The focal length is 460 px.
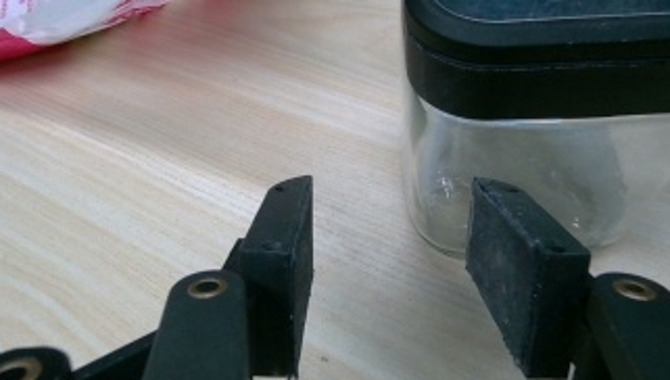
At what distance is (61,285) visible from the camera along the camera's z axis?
16.5 cm

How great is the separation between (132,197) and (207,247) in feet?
0.142

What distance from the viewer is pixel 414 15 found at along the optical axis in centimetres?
8.7

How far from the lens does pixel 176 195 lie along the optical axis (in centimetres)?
18.2

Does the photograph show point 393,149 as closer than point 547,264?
No

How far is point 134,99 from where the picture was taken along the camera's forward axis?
0.719 ft

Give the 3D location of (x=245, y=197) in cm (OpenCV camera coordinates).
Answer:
(-3.4, 0.3, 17.7)

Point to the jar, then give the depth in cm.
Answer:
[560, 90], 8.5 cm

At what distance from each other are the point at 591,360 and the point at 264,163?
0.463ft

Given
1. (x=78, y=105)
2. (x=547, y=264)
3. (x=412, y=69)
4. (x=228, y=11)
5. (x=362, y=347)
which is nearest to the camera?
(x=547, y=264)

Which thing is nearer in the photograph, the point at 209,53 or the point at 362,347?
the point at 362,347

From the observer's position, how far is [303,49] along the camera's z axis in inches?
8.85

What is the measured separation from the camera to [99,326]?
0.506 ft

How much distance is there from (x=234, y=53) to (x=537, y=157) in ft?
0.561

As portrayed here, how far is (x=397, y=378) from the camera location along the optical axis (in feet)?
0.434

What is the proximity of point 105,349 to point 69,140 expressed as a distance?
0.104 meters

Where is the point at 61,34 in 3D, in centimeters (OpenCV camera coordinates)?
(-13.6, -7.8, 22.9)

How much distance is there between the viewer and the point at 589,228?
134mm
